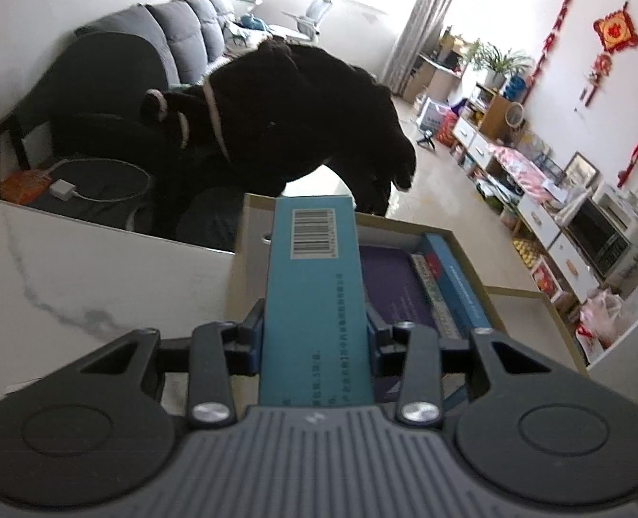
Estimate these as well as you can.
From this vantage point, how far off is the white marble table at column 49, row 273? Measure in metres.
0.284 m
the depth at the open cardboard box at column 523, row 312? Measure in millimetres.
459 mm
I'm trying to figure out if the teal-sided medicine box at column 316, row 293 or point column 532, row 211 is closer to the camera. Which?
the teal-sided medicine box at column 316, row 293
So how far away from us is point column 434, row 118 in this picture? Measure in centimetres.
316.6 cm
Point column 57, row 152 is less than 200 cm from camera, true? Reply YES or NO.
YES
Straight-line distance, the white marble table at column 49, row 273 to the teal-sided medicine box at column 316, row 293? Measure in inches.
12.1 in
